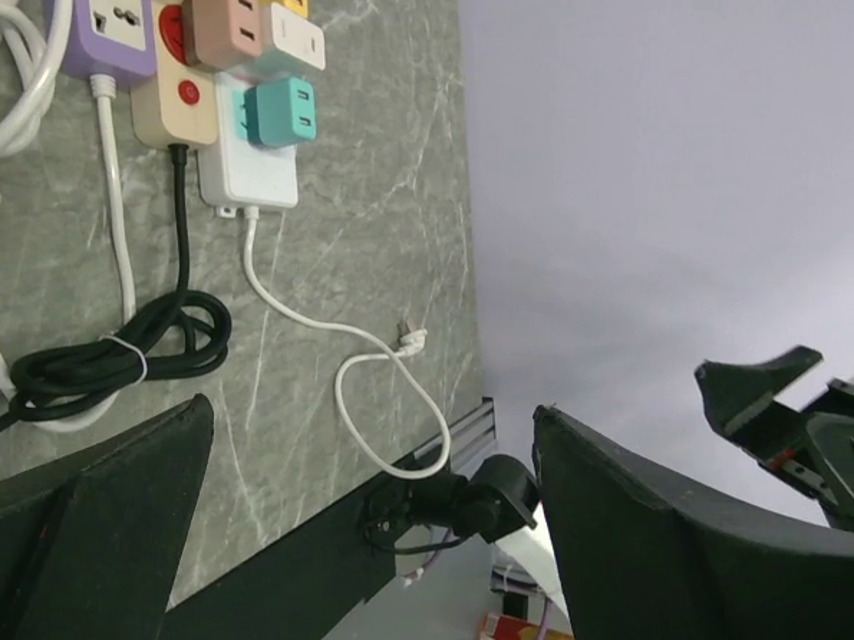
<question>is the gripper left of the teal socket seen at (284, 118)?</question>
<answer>Nope</answer>
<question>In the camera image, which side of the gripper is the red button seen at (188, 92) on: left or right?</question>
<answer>Left</answer>
